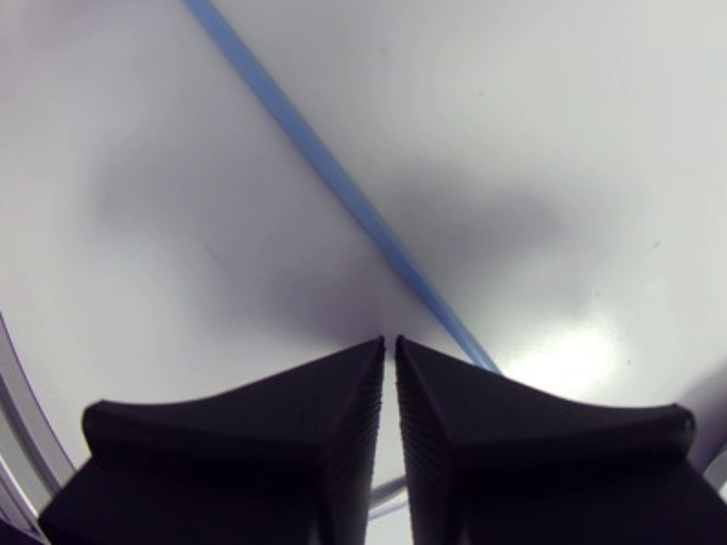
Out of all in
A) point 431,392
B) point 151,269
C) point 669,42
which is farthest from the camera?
point 151,269

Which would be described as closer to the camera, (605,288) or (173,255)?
(605,288)

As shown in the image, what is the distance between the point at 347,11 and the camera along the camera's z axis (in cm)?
10.6

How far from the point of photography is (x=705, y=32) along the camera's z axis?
8.5 centimetres

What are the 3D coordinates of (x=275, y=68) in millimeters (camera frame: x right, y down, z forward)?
(-27, -60, 112)

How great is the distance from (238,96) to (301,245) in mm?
50

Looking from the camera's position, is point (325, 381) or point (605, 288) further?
point (605, 288)

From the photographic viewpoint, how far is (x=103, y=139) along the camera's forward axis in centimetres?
12.7

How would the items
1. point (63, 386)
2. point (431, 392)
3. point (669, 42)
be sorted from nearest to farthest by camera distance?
point (431, 392), point (669, 42), point (63, 386)

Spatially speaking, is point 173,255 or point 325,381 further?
point 173,255

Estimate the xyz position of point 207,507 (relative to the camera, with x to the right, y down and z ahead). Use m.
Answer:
(-0.018, 0.026, 0.039)

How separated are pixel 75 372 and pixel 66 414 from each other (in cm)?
3.1

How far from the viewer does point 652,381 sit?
0.109m

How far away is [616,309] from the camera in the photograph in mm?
108

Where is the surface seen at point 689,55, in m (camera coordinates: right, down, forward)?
(0.104, -0.068, 0.089)

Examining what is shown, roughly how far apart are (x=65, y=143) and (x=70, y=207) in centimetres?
2.6

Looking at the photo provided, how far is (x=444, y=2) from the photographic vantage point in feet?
0.330

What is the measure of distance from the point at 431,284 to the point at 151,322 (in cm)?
9.8

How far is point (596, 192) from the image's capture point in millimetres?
103

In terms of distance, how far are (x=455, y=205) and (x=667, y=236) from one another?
0.068 meters

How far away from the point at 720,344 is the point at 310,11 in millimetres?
175

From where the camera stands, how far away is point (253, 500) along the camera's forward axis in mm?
40

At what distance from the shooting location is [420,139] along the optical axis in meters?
0.109
